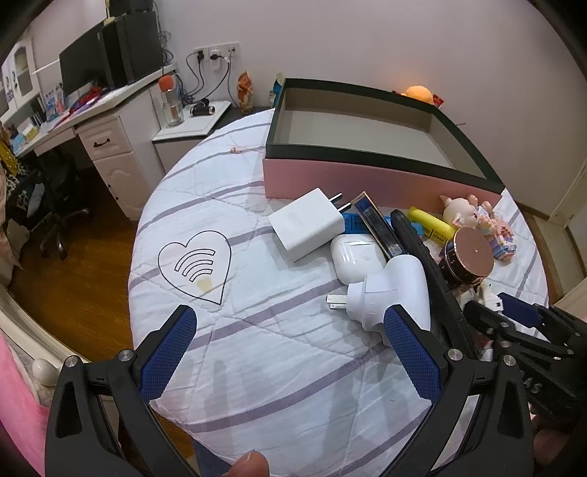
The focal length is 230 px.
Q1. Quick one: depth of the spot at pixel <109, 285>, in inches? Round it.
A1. About 35 inches from the camera.

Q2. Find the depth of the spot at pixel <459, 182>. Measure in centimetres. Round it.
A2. That's 18 centimetres.

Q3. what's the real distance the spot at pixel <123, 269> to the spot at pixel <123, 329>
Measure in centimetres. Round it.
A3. Around 32 centimetres.

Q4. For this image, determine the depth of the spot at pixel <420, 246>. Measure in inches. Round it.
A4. Approximately 5 inches.

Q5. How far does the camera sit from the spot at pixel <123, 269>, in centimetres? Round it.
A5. The camera is 94 centimetres from the spot at pixel <123, 269>.

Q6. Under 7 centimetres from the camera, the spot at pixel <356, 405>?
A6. no

